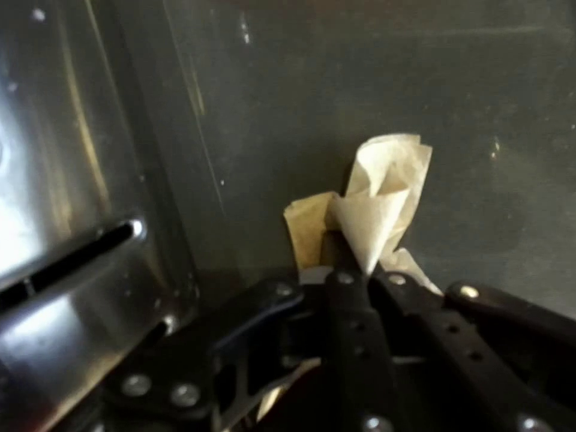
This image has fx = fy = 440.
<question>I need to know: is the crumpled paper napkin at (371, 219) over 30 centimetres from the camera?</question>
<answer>No.</answer>
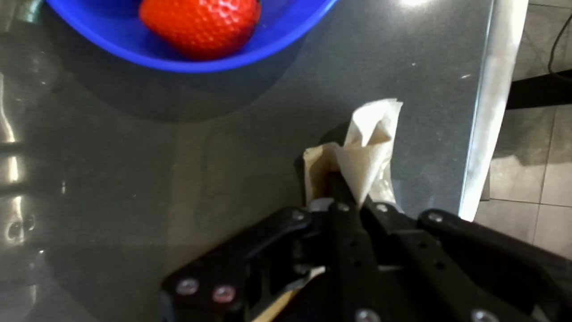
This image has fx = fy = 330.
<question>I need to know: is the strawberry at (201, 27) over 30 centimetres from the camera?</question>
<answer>No.</answer>
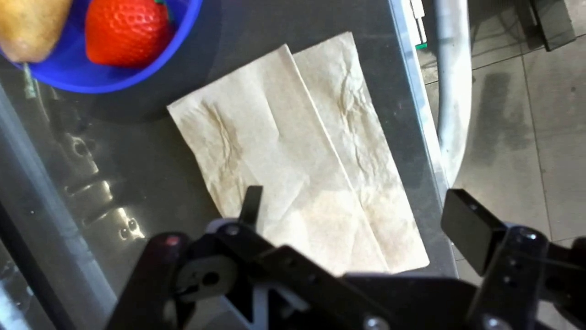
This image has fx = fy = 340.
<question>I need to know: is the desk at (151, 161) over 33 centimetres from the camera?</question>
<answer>No.</answer>
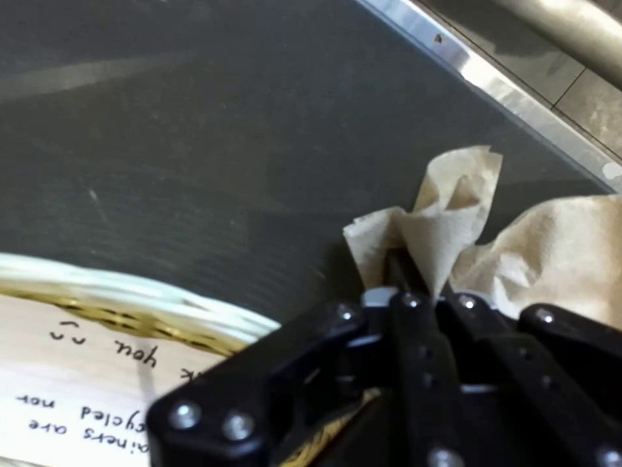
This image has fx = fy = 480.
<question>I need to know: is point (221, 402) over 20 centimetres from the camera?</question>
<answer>No.</answer>
